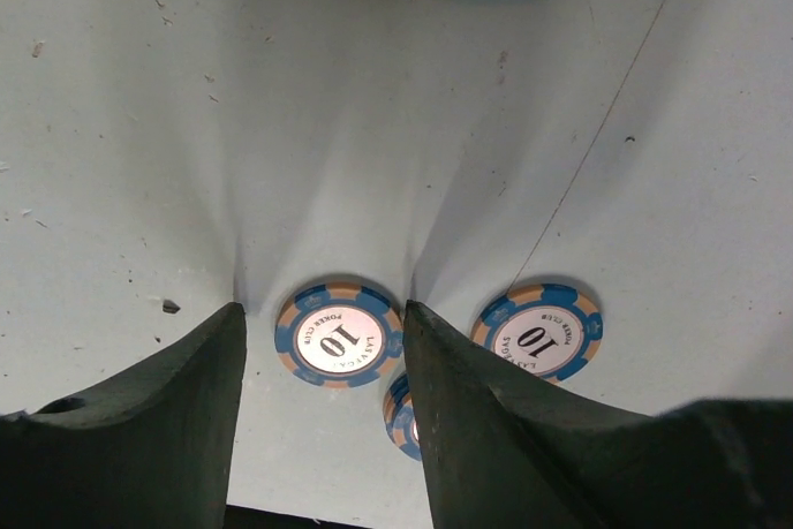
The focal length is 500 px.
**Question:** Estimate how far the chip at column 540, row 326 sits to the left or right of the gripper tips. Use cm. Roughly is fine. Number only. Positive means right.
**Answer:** 7

